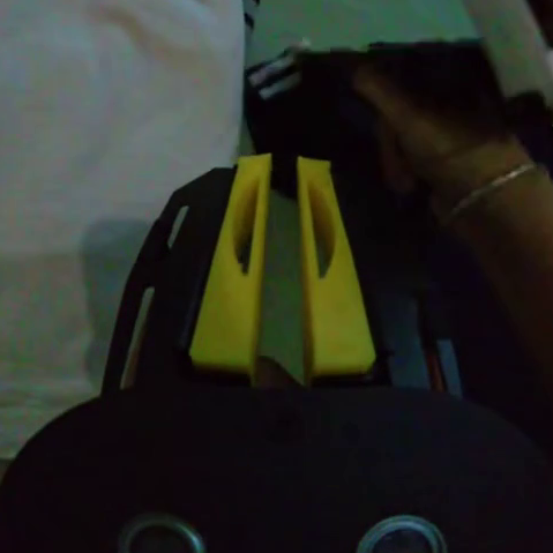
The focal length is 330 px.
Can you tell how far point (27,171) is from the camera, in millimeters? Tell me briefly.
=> The camera is separated from point (27,171) by 157 millimeters.
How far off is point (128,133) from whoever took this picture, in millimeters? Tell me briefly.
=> From the viewpoint of this photo, point (128,133) is 190 millimeters away.
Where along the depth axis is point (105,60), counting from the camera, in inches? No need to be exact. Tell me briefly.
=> The camera is separated from point (105,60) by 7 inches.
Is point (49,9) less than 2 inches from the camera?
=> no
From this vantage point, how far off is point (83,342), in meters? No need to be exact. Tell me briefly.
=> The camera is separated from point (83,342) by 0.20 meters.
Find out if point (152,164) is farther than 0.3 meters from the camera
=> no
